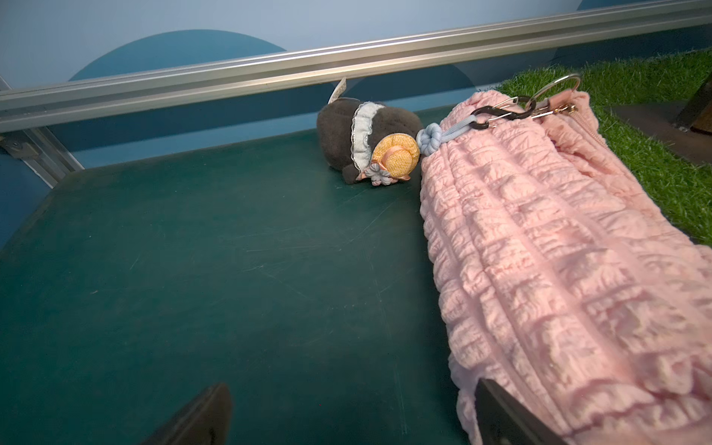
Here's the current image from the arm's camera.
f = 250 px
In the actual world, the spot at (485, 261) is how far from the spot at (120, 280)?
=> Somewhere around 11.9 in.
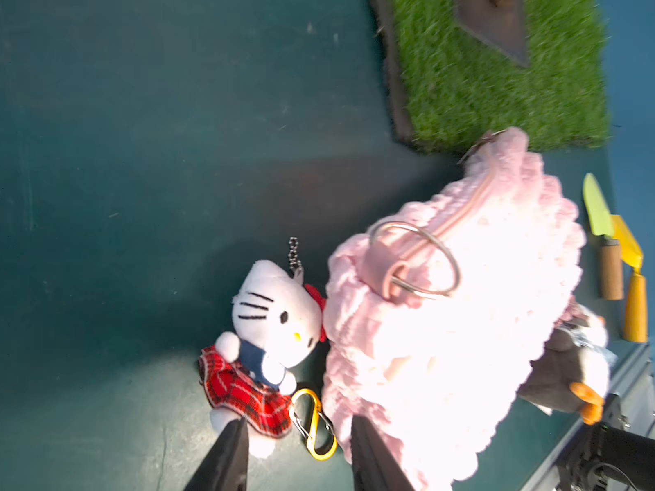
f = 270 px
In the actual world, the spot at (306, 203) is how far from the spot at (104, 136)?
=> Somewhere around 4.6 in.
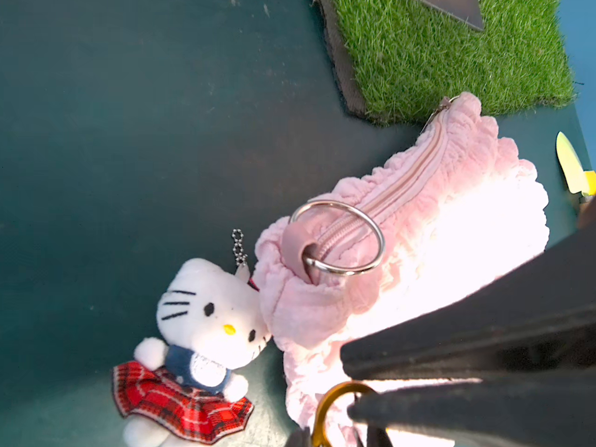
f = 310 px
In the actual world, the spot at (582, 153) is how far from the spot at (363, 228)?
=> Somewhere around 20.9 in.
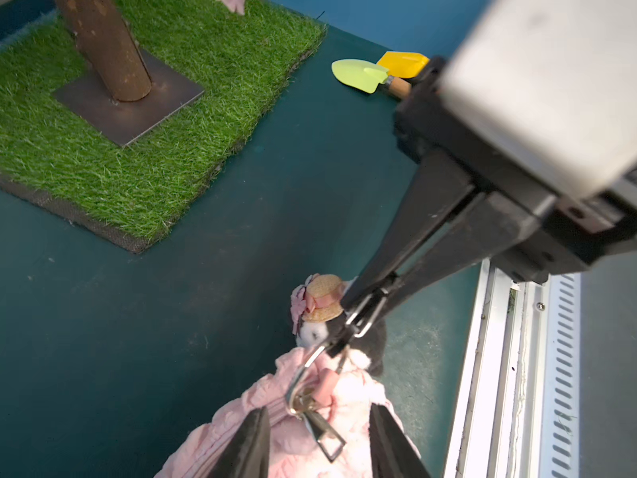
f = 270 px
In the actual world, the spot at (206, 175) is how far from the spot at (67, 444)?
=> Somewhere around 10.6 in.
